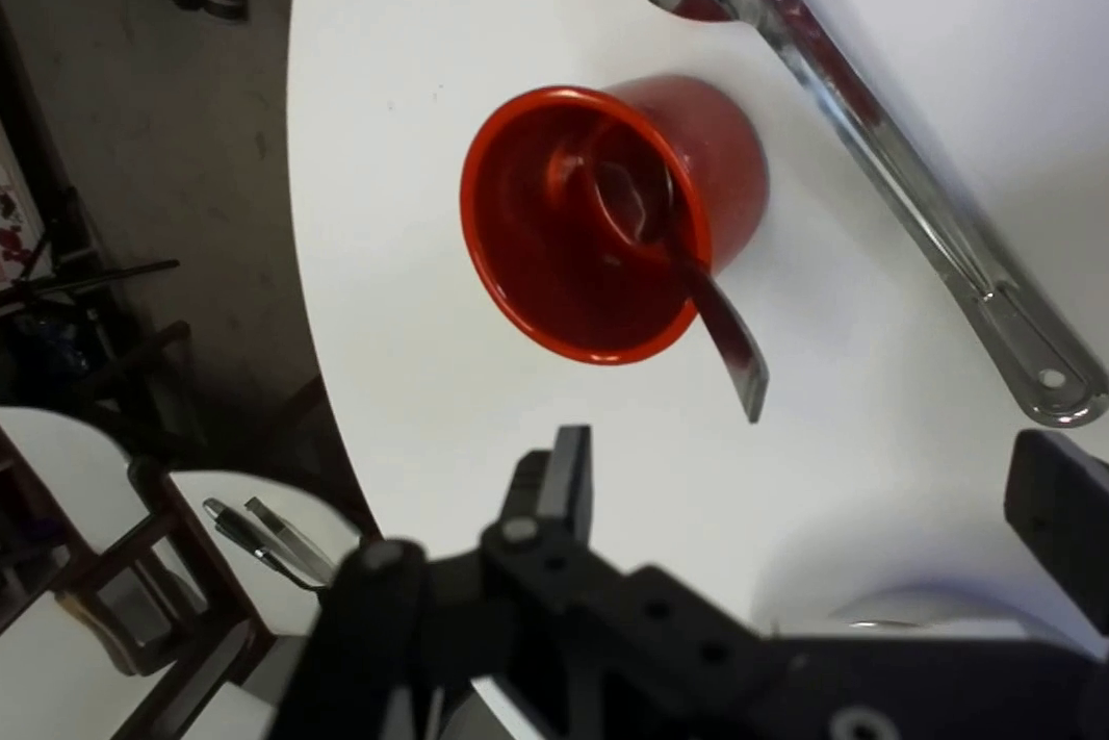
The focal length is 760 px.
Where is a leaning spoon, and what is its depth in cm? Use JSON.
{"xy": [731, 339], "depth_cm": 20.1}
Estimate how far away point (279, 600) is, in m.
1.224
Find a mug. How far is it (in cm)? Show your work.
Location: (729, 168)
Edges: (603, 90), (631, 362)
Apparent size = √((631 - 603)² + (362 - 90)²) = 273 px
Actual size ≈ 8.8 cm
Depth = focal length × actual size / apparent size = 760 × 8.8 / 273 = 24.5 cm
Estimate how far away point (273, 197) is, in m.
1.412
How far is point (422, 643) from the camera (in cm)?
10.0
